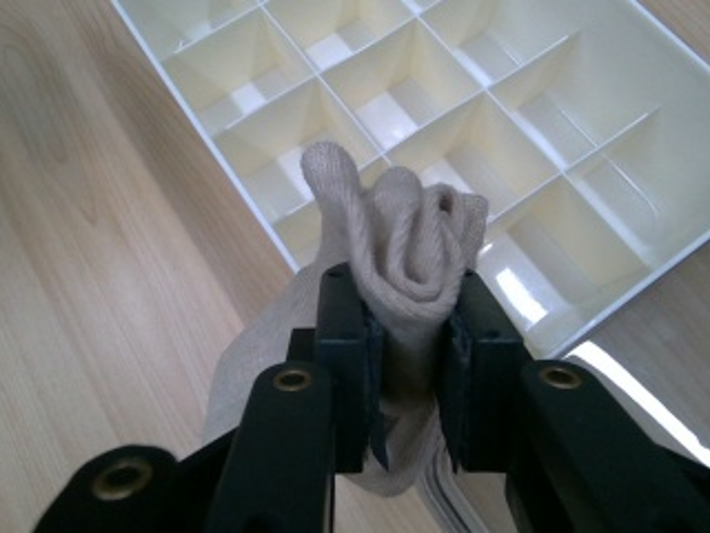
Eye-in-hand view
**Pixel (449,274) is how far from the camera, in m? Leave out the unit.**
0.087

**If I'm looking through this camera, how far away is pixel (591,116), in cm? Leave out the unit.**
28.0

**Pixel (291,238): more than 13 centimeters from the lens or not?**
Yes.

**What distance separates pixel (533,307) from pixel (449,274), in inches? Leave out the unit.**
7.4

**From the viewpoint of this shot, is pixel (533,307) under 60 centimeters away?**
Yes.

